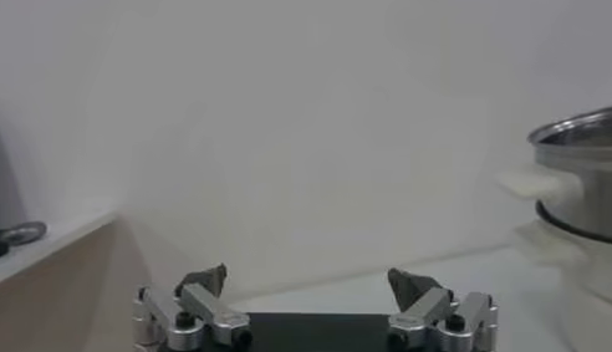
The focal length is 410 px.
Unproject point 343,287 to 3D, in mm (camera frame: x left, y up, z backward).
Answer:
(-59, -175, -642)

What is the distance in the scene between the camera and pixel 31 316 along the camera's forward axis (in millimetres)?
756

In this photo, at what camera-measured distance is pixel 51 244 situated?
543 millimetres

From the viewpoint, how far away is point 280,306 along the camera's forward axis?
0.630m

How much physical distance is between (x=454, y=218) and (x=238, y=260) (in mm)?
363

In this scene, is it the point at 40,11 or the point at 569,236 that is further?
the point at 40,11

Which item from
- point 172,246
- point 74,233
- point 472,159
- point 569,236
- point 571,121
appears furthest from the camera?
point 172,246

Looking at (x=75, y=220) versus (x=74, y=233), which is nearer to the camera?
(x=74, y=233)

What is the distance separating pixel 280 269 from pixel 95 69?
17.99 inches

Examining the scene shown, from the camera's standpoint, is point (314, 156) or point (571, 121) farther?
point (314, 156)

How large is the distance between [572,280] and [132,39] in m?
0.672

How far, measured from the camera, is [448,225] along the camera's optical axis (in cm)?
66.1

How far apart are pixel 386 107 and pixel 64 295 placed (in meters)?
0.670

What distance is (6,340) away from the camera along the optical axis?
77.0 cm

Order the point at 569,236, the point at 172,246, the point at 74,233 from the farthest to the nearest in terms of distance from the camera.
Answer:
the point at 172,246 → the point at 74,233 → the point at 569,236

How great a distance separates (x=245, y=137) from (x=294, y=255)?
21.2 centimetres

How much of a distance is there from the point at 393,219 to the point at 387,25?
0.300 metres

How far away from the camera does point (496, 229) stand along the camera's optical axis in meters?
0.658

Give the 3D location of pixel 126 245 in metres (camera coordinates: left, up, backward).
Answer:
(0.320, -0.124, -0.716)

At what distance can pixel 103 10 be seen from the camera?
25.83 inches

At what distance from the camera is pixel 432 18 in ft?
2.035

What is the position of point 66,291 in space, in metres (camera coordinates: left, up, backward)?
(0.446, -0.215, -0.741)

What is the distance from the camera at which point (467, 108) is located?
0.636m
